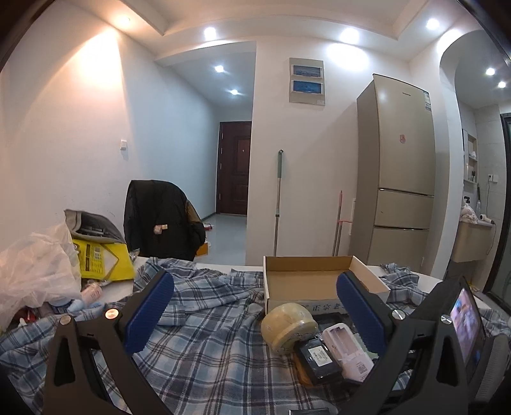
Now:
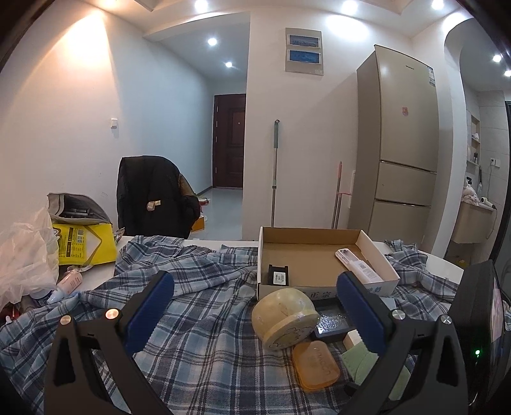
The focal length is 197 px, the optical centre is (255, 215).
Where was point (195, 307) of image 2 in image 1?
[210, 320]
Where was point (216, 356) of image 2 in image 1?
[231, 358]
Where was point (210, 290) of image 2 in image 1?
[223, 307]
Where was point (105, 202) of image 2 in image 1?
[112, 222]
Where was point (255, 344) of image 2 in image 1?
[263, 350]
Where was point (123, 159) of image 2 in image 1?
[132, 181]
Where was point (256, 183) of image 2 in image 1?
[260, 211]
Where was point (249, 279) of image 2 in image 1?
[257, 298]
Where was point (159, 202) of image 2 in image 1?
[166, 226]
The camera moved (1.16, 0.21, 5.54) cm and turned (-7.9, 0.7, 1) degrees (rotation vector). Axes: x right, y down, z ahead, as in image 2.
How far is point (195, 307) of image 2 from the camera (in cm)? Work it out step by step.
Match in image 1: (210, 320)
Lens distortion: too large to triangulate
Estimated depth ≈ 25.7 cm
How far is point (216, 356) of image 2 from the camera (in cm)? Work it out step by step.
Match in image 1: (231, 358)
Lens distortion: too large to triangulate
Estimated depth ≈ 17.2 cm
